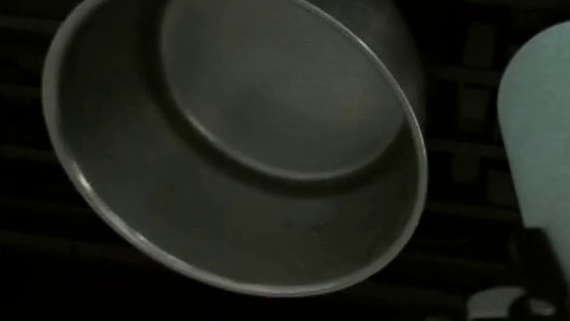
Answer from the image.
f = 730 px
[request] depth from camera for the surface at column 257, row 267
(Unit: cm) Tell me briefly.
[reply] It's roughly 44 cm from the lens.
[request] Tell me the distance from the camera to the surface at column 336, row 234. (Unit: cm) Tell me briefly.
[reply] Looks like 44 cm.
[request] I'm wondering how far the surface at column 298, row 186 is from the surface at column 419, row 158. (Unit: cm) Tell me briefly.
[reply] Close to 15 cm.
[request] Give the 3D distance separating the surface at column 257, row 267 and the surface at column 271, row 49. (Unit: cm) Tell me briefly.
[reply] Looks like 13 cm.
